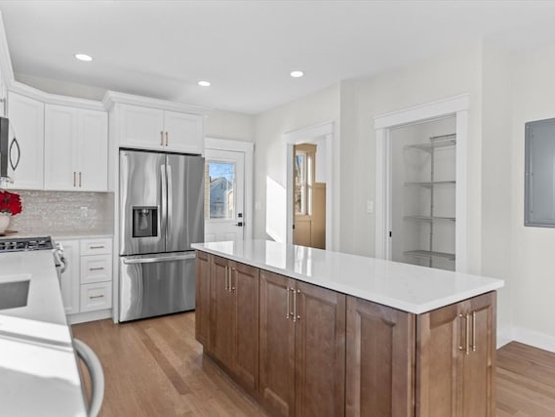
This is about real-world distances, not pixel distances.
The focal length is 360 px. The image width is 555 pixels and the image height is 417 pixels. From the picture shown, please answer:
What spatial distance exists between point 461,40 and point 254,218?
11.4 feet

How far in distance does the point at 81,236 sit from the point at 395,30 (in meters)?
3.45

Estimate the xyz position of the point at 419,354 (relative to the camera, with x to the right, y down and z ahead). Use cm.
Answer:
(52, 53, 131)

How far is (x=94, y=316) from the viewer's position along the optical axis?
3881mm

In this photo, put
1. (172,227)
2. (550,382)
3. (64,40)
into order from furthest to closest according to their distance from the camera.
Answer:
(172,227)
(64,40)
(550,382)

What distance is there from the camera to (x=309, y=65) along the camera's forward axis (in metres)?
3.53

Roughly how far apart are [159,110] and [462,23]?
3026 millimetres

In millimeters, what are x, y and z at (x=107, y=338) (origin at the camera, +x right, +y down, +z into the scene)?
(-1563, 1195, 3366)

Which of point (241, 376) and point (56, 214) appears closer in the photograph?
point (241, 376)

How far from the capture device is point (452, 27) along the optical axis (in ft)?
9.00

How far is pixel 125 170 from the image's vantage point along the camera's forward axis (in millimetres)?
3776

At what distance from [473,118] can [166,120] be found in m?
3.09

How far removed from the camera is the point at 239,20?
2.67 metres

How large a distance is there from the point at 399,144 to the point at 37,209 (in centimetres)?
413

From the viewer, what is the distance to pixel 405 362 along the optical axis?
1317 millimetres

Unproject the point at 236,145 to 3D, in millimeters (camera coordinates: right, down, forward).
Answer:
(-601, -918, 5342)

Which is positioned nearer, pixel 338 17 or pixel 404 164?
pixel 338 17

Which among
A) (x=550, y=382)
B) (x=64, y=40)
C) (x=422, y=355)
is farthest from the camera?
(x=64, y=40)

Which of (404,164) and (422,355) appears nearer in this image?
(422,355)

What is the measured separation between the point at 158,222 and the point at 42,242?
3.76 feet

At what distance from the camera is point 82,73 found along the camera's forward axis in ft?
12.4

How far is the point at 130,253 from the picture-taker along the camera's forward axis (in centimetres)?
381

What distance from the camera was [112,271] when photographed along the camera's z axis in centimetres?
388
